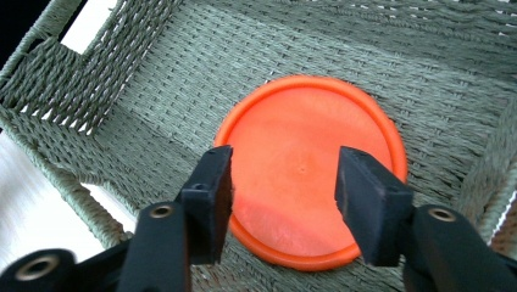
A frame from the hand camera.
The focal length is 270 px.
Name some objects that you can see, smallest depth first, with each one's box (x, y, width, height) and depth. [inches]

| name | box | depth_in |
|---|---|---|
| orange plastic lid | [215, 75, 192, 196] | 8.9 |
| gray woven basket | [0, 0, 517, 291] | 13.1 |

